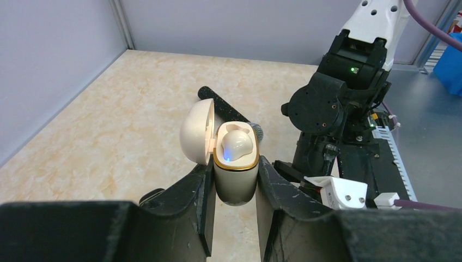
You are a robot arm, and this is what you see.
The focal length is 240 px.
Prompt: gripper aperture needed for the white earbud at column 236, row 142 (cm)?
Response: 1.4 cm

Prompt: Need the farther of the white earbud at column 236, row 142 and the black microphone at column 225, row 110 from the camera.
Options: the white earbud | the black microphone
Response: the black microphone

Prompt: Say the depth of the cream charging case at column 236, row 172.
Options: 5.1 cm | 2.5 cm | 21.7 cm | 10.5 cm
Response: 10.5 cm

